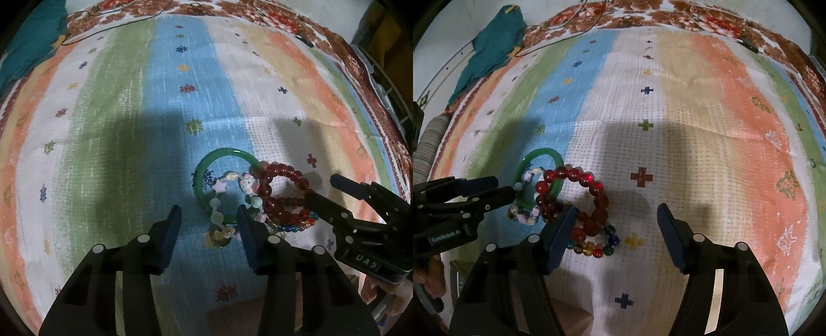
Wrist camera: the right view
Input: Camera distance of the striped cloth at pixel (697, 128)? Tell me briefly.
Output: Maybe 15.4 centimetres.
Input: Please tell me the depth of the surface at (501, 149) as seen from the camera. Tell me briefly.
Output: Close to 19.6 centimetres.
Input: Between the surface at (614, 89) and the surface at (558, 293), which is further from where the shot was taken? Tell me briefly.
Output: I think the surface at (614, 89).
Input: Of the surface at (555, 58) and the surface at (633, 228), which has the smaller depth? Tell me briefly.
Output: the surface at (633, 228)
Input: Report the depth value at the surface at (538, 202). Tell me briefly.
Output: 13.3 centimetres from the camera.
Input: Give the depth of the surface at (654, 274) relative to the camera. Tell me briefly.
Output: Roughly 10.7 centimetres.
